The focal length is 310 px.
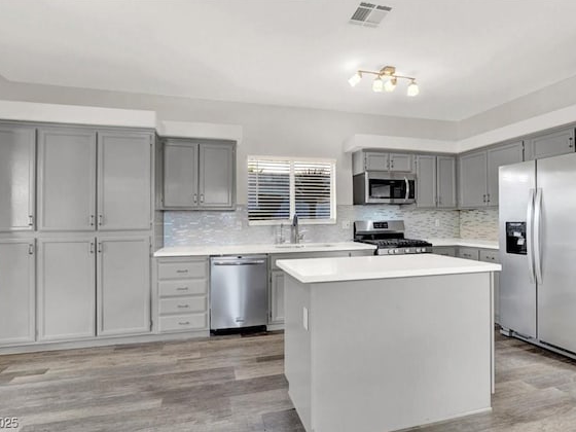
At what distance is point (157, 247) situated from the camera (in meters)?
3.56

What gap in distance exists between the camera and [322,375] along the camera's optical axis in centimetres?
174

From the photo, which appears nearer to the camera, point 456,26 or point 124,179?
point 456,26

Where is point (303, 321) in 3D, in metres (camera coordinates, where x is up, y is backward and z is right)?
(-0.63, -1.85, 0.09)

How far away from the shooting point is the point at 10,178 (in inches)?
119

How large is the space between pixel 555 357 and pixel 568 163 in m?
1.78

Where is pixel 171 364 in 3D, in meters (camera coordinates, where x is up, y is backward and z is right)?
(-1.34, -2.80, -1.05)

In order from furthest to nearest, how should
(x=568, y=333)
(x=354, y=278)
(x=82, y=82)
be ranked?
(x=82, y=82)
(x=568, y=333)
(x=354, y=278)

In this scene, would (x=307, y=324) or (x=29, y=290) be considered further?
(x=29, y=290)

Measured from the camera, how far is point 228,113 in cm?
417

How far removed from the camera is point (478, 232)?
4722mm

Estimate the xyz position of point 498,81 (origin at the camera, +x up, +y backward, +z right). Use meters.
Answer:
(1.55, -3.59, 2.44)

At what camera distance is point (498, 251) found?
368cm

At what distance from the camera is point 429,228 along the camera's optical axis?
4.96 m

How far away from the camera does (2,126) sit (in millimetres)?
3019

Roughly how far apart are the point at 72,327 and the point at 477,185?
17.2 feet

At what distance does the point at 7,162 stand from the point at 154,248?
62.5 inches

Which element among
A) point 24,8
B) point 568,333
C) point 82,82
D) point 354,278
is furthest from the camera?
point 82,82

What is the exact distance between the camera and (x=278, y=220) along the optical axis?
4329 mm

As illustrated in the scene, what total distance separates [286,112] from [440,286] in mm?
3224

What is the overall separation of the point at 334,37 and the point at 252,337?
3086mm

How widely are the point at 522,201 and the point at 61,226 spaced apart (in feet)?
15.4

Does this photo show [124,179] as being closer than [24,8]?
No
